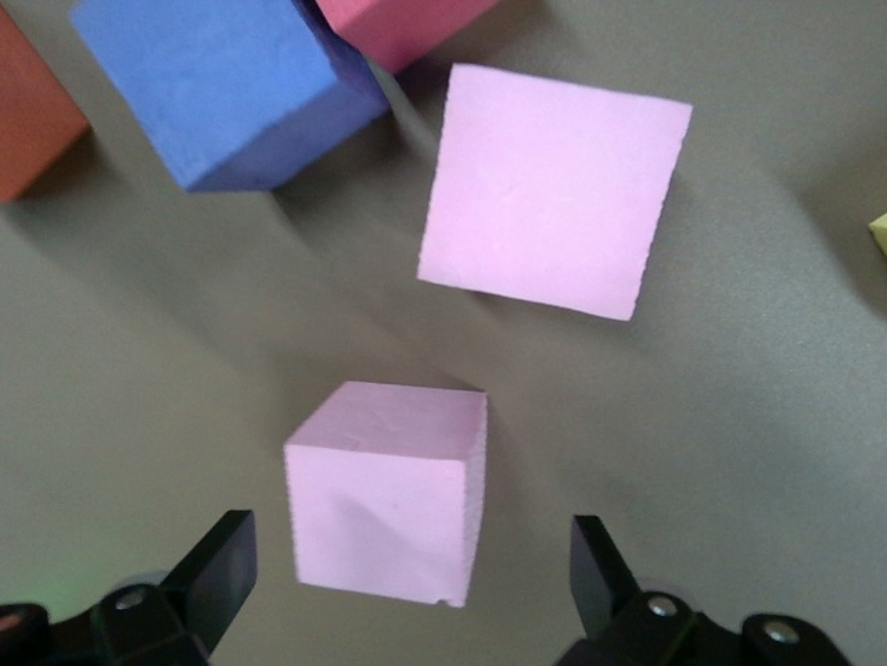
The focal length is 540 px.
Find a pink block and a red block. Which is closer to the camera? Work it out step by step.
Pink block: at (556, 169), depth ≈ 14.6 cm
Red block: at (42, 121), depth ≈ 20.9 cm
Comparison: 14.6 < 20.9
Closer: pink block
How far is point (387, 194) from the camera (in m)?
0.214
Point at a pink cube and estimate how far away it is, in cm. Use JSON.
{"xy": [392, 31], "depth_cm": 16.3}
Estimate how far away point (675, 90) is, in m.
0.187
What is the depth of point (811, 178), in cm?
18.7
